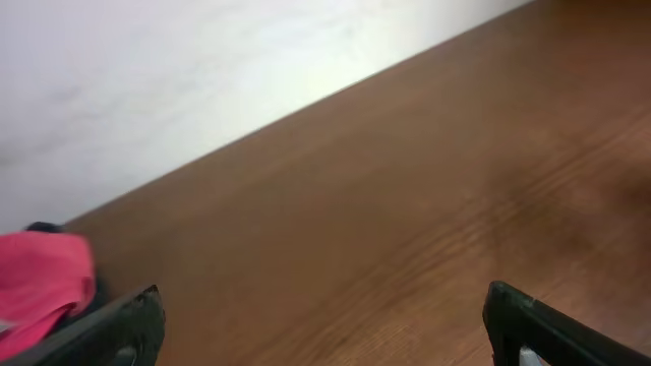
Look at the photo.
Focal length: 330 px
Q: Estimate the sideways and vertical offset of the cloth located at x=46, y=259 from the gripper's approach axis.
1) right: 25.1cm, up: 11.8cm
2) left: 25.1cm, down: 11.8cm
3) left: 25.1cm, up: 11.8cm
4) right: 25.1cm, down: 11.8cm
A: 2)
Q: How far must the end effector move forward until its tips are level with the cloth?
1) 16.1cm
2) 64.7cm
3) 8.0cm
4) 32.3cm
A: 1)
